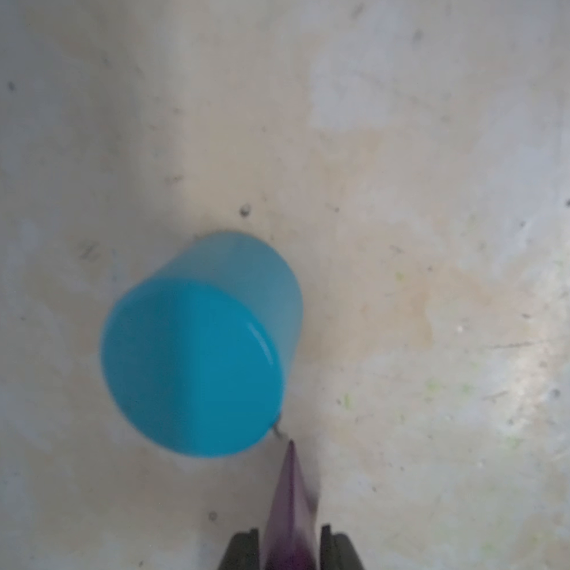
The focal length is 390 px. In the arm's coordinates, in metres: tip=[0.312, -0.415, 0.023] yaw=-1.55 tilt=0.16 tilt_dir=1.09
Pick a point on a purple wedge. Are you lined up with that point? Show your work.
Purple wedge: pixel (292, 498)
Spot straight below the gripper: (283, 517)
Gap right in the picture: about 0.003 m
Gap up in the picture: about 0.016 m
Picture right, in the arm's axes = (cos(yaw), sin(yaw)) = (cos(-1.55), sin(-1.55)) = (0.021, -1.000)
Picture up, in the arm's axes = (-sin(yaw), cos(yaw)) = (1.000, 0.021)
Move = gap right * picture right + gap up * picture up = 0.003 * (0.021, -1.000) + 0.016 * (1.000, 0.021) = (0.016, -0.003) m
New position = tip + move = (0.312, -0.415) + (0.016, -0.003) = (0.328, -0.418) m
Length of the move = sqrt(0.016^2 + (-0.003)^2) = 0.016 m
Lined up (within 0.02 m)? 0.016 < 0.02, so yes
